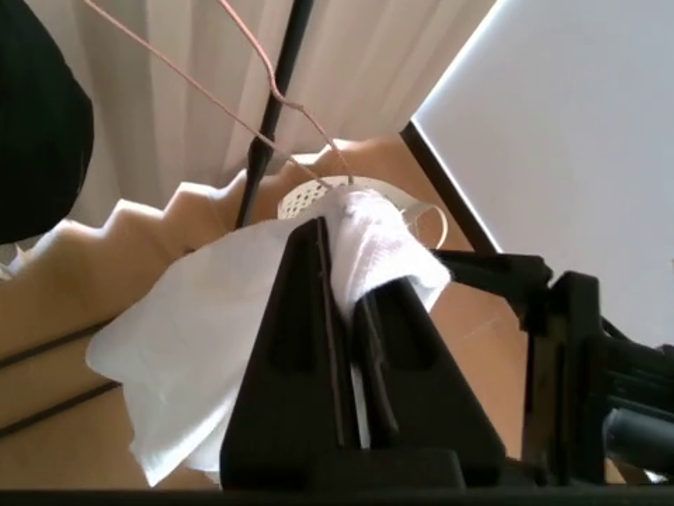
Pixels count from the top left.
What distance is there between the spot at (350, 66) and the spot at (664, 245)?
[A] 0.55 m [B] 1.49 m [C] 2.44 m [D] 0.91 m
[D]
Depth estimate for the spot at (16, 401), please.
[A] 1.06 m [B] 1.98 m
[A]
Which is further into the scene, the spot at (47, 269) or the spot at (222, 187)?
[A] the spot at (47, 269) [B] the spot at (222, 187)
[B]
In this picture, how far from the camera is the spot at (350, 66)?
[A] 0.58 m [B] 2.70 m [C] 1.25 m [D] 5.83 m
[C]
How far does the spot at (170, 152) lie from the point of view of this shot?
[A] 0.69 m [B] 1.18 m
[B]
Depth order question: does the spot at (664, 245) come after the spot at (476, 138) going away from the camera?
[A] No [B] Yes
[A]
